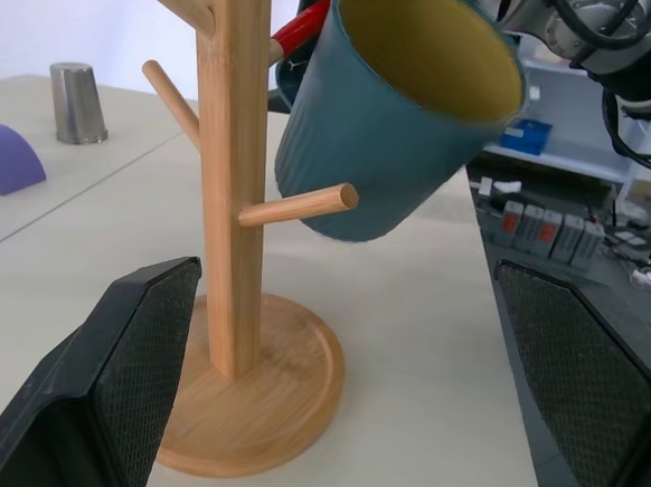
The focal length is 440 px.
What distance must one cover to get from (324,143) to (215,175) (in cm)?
4.7

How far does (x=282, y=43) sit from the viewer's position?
0.573 ft

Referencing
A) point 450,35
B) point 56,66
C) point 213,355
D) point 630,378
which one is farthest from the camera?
point 56,66

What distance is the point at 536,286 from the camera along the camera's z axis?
9.0 centimetres

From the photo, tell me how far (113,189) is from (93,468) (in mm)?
436

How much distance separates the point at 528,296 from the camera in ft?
0.301

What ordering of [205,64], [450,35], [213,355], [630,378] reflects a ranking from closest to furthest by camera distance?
[630,378], [205,64], [450,35], [213,355]

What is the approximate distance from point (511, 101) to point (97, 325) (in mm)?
173

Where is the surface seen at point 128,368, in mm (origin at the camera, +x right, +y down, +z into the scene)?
(-30, 19, 66)

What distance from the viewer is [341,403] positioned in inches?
10.10

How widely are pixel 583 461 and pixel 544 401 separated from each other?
1.2 centimetres

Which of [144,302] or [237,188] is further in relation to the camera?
[237,188]

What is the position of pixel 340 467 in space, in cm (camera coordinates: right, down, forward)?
(0.8, 11.4, 22.5)

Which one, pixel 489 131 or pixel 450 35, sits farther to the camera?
pixel 450 35

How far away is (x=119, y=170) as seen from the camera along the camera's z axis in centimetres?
48.7

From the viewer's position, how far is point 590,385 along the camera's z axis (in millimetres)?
70

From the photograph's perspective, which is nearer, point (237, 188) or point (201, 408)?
point (237, 188)

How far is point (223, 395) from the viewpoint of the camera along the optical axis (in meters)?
0.237

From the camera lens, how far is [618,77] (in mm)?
322

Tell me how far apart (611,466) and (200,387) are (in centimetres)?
21.3

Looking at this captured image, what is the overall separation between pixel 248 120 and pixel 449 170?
8.3 cm

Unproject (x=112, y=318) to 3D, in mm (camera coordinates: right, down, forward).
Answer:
(-34, 12, 68)

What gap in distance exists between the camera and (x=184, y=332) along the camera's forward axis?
93 millimetres
